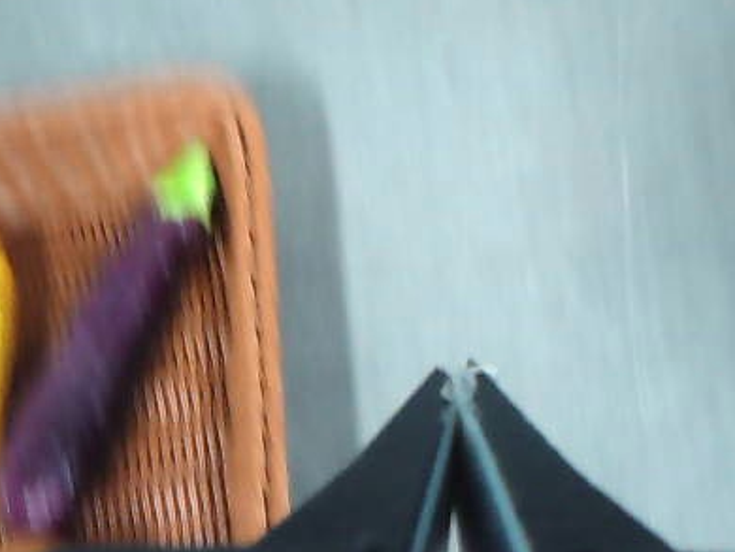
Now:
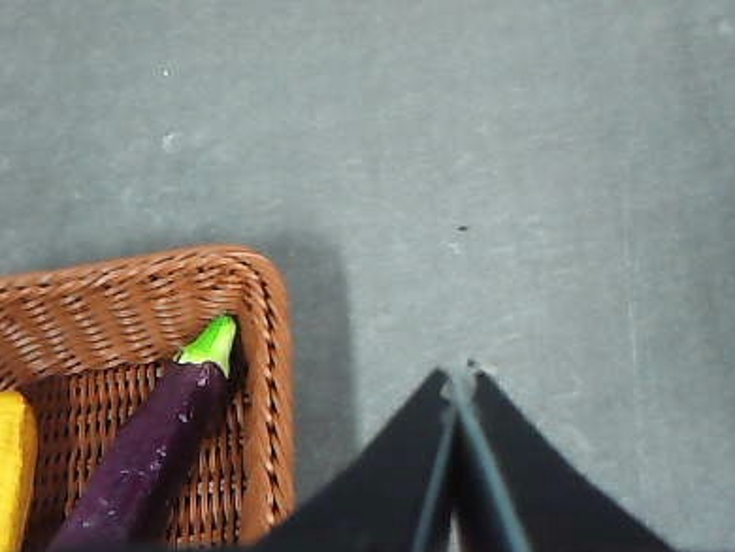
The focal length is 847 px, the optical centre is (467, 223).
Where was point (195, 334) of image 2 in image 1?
[171, 168]
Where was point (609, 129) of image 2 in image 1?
out of view
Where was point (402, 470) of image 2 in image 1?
on the gripper
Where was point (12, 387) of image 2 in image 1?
out of view
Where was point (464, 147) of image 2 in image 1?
out of view
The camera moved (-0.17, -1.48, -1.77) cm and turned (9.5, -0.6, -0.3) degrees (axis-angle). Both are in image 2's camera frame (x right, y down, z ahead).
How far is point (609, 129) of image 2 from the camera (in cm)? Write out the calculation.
Match in image 1: out of view, so can't triangulate
Depth ≈ 51.0 cm
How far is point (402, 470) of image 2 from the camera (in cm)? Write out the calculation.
Match in image 1: it moves with the camera, so can't triangulate
Depth ≈ 9.4 cm
